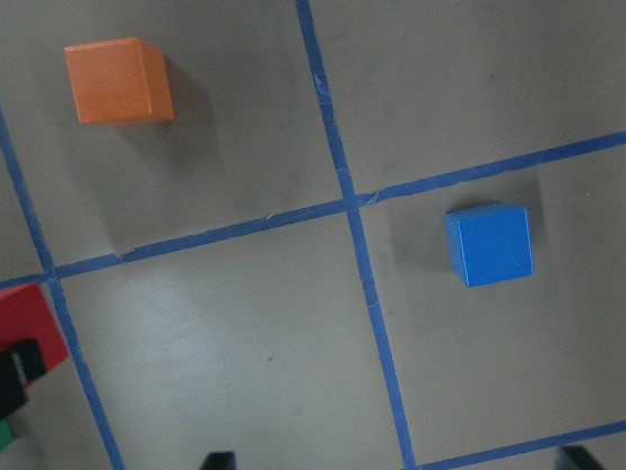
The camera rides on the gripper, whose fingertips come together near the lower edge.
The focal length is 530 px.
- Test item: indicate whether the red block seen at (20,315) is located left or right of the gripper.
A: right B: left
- B: left
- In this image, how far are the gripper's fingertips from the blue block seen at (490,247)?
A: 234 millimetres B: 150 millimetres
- A: 234 millimetres
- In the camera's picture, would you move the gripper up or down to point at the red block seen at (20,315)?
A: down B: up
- B: up
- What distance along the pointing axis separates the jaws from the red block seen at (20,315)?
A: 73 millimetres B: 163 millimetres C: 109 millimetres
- B: 163 millimetres
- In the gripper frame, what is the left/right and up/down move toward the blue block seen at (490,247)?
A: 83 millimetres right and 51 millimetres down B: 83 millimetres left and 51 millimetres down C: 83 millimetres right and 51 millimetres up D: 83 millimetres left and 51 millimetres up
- C: 83 millimetres right and 51 millimetres up
